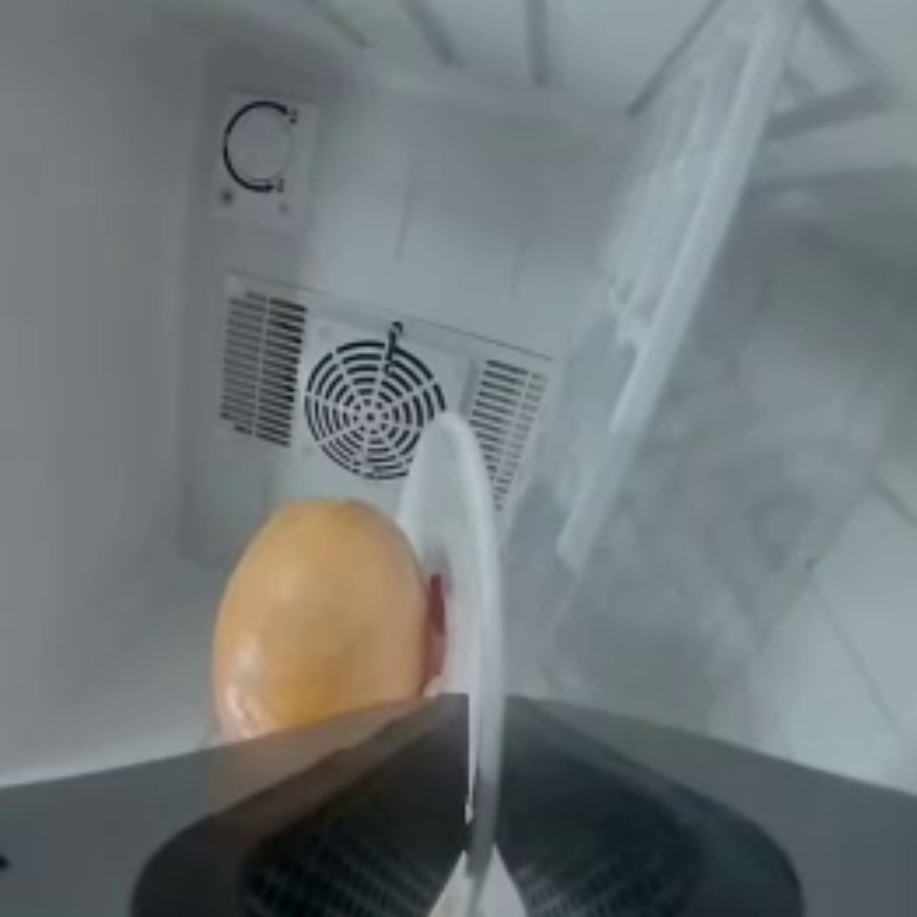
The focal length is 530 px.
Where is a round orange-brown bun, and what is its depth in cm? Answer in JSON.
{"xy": [323, 621], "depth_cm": 12.2}
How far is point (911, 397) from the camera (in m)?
0.21
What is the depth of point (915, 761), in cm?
14.8
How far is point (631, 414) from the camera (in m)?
0.10
